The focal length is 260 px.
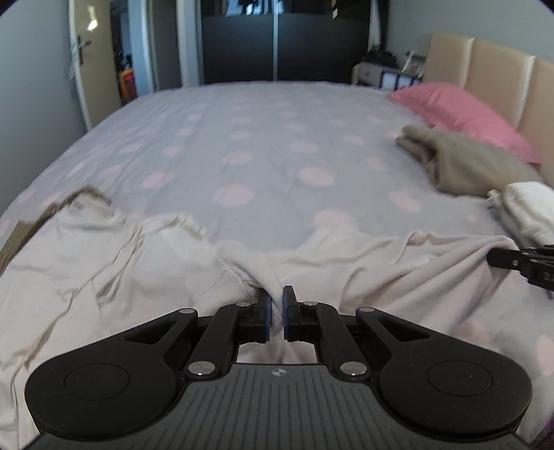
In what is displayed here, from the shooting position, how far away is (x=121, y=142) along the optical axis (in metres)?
0.695

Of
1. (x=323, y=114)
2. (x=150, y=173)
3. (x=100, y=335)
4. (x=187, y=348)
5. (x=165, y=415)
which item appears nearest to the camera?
(x=165, y=415)

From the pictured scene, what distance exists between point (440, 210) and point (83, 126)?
2352 mm

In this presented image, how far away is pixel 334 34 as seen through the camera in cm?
182.7

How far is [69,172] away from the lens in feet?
1.830

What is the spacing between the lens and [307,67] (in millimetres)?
2064

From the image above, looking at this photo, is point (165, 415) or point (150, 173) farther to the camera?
point (150, 173)

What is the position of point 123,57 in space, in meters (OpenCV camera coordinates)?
(-2.402, -2.655, 2.751)

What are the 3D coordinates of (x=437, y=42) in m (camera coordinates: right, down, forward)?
(1.056, -1.254, 1.118)

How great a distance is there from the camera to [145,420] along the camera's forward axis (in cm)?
3.7

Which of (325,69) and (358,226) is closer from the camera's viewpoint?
(358,226)

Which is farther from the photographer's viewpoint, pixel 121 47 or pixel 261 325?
pixel 121 47

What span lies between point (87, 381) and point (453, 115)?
1.175m

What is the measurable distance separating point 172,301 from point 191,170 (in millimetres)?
334

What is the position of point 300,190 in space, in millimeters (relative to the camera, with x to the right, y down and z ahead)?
(39, -73, 468)

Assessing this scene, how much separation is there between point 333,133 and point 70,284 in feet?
2.371

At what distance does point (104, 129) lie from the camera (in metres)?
0.842

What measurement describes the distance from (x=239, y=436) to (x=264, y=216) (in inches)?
14.76

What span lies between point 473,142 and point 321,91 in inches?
32.93

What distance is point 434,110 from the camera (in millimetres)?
896

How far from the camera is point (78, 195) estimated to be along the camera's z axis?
368 mm

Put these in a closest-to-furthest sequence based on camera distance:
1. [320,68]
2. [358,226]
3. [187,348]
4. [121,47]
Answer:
[187,348] → [358,226] → [320,68] → [121,47]

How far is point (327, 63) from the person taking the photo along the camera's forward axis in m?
2.025
